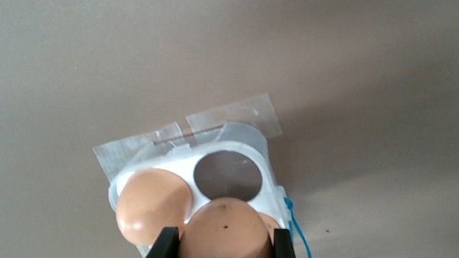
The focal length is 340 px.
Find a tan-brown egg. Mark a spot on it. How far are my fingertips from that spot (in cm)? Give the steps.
Where the fingertips would meet: at (227, 247), depth ≈ 16.4 cm
Tan-brown egg: at (156, 198), depth ≈ 19.4 cm
Forward = object depth - fingertip depth = 19.4 - 16.4 = 3.0 cm
Right of the fingertips ≈ -4.2 cm
Down from the fingertips ≈ -1.7 cm
Distance = √(forward² + right² + down²) = √(3.0² + (-4.2)² + (-1.7)²) = 5.4 cm
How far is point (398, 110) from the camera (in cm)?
21.1
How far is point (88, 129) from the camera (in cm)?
23.3
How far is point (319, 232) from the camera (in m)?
0.255
